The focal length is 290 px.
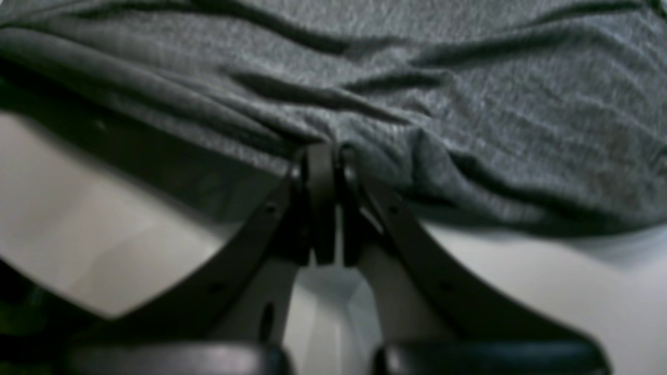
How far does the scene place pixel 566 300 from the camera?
17.1cm

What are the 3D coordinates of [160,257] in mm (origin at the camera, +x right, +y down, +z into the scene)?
(-110, 43, 179)

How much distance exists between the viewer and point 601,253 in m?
0.178

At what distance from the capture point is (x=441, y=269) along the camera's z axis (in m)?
0.061

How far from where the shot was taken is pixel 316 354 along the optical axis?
0.542 ft

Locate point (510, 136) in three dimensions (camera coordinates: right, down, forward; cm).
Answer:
(11.4, -3.3, 18.4)

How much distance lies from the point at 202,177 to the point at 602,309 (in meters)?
0.258

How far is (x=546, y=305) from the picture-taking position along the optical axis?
6.70 inches

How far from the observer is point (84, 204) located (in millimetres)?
189

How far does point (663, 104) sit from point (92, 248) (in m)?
0.400

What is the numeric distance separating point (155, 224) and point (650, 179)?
322mm

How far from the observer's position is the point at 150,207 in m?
0.188

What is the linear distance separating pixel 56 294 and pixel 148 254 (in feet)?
0.192

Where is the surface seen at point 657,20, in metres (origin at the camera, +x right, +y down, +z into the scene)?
(0.260, -0.135, 0.222)

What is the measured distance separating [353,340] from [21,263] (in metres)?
0.214

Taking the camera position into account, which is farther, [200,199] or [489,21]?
[489,21]

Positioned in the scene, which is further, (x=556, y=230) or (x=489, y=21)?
(x=489, y=21)

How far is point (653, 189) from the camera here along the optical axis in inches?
7.06

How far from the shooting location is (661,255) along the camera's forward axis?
6.94 inches

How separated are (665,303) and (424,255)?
216 mm
